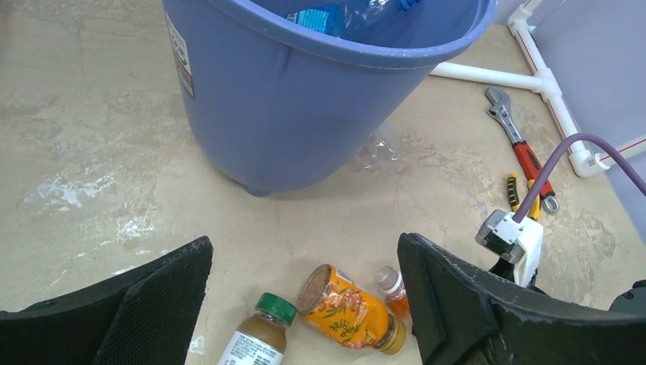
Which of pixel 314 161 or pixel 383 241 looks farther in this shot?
pixel 383 241

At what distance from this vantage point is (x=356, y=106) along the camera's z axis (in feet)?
0.709

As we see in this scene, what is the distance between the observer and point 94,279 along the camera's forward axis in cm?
31.6

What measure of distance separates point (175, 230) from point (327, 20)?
11.23 inches

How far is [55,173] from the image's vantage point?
0.342 metres

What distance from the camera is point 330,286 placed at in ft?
1.051

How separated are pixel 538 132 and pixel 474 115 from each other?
0.149 m

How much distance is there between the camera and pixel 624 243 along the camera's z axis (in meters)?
0.580

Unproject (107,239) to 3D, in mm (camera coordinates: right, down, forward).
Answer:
(-227, 56, 333)

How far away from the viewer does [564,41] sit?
2.496 feet

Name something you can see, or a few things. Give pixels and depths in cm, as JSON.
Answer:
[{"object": "green-capped bottle", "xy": [255, 338], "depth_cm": 29.8}, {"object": "orange bottle", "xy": [352, 308], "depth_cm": 32.5}]

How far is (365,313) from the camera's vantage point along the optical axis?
0.330 m

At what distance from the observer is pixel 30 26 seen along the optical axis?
0.397 m

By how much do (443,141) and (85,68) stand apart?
514 mm

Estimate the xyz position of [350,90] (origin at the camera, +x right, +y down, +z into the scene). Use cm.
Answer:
(1.4, -5.7, 19.7)

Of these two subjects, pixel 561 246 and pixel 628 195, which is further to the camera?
pixel 628 195

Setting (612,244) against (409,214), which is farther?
(612,244)

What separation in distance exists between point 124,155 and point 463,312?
39.8 cm
